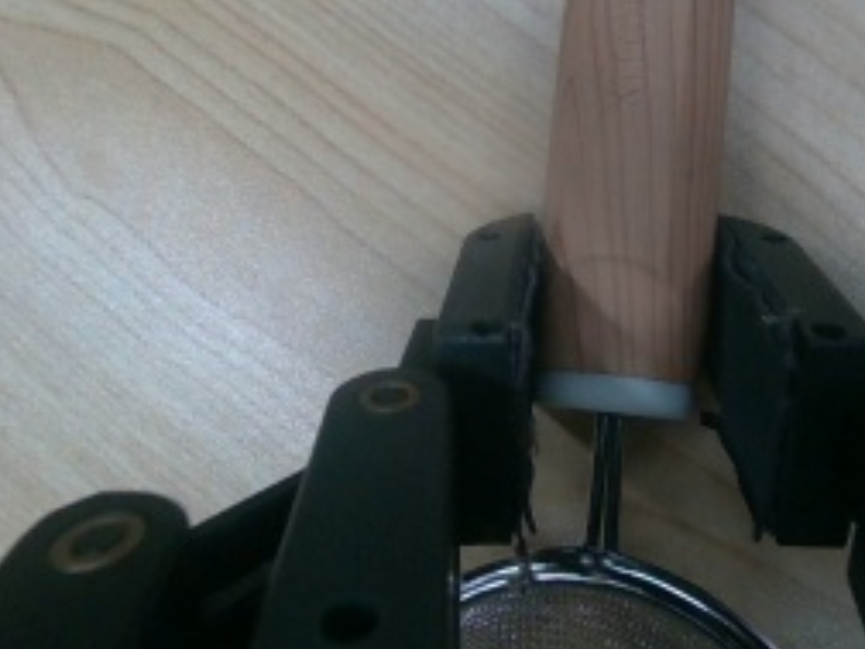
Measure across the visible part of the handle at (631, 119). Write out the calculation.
Real size ≈ 2.1 cm
Edges: (556, 113), (723, 128)
Apparent size = √((723 − 556)² + (128 − 113)²) = 168 px
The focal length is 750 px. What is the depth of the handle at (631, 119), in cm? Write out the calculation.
Distance from the camera = focal length × real size / apparent size = 750 × 2.1 / 168 = 9.4 cm
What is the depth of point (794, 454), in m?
0.075
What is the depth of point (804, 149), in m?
0.115
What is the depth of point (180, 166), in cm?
11.9
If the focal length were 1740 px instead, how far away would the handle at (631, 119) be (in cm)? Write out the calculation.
Distance from the camera = focal length × real size / apparent size = 1740 × 2.1 / 168 = 21.8 cm
